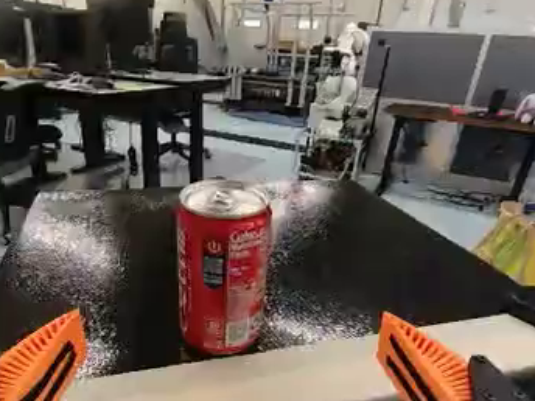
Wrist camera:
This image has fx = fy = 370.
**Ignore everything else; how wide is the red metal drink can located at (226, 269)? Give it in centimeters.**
5.6

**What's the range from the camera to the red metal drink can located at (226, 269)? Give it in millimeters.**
224

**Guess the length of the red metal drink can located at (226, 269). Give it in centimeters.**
11.6

